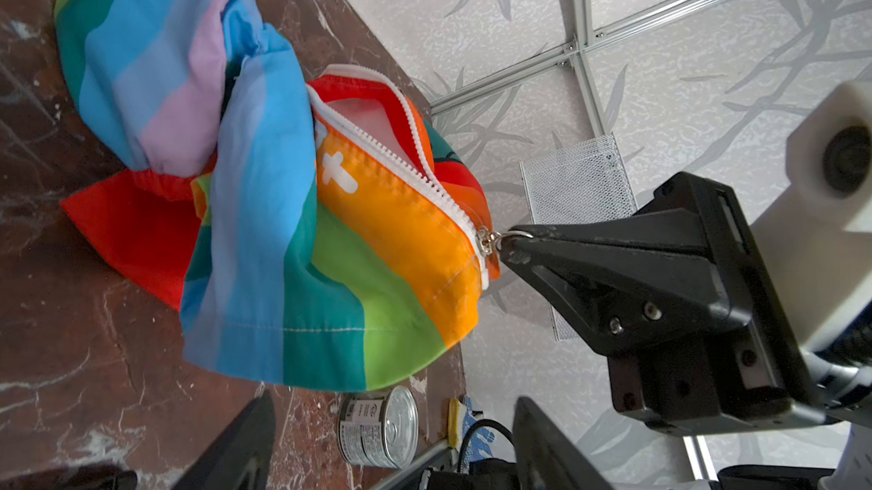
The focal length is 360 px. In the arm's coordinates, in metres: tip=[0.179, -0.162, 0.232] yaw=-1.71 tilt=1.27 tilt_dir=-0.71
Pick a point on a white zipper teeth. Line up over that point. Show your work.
White zipper teeth: pixel (389, 158)
Where the gripper would land: (21, 416)
Gap right in the image ≈ 0.037 m
Gap up in the image ≈ 0.107 m
Image right, in the arm's axes = (cos(yaw), sin(yaw)) = (cos(-1.71), sin(-1.71)) = (-0.139, -0.990)
Image up, in the arm's axes = (-sin(yaw), cos(yaw)) = (0.990, -0.139)
Move = gap right × image right + gap up × image up = 0.037 × (-0.139, -0.990) + 0.107 × (0.990, -0.139) = (0.101, -0.052) m
Goal = tip + move = (0.179, -0.162) + (0.101, -0.052) = (0.280, -0.214) m
Length of the move = √(0.101² + (-0.052)²) = 0.114 m
Lined up to begin with (within 0.02 m)? 0.114 ≥ 0.02, so no
